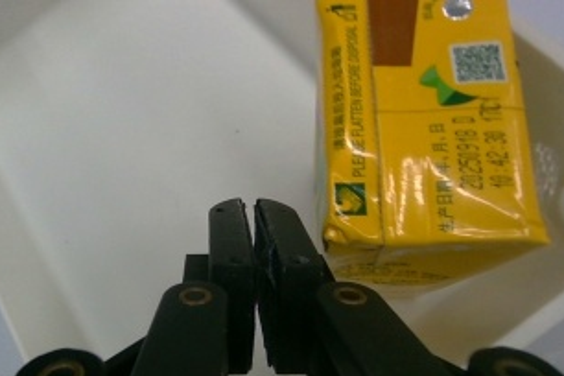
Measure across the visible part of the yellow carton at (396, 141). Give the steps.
Real size ≈ 4.6 cm
Opposite edges: (324, 144), (528, 137)
Size in pixels = √((528 - 324)² + (144 - 137)²) = 204 px
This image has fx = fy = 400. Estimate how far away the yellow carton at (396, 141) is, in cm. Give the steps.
Distance = focal length × real size / size in pixels = 400 × 4.6 / 204 = 9.0 cm
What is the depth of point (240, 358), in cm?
7.9
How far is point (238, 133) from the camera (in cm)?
20.7
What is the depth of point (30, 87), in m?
0.247
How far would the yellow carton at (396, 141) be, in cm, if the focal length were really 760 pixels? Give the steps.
Distance = focal length × real size / size in pixels = 760 × 4.6 / 204 = 17.1 cm
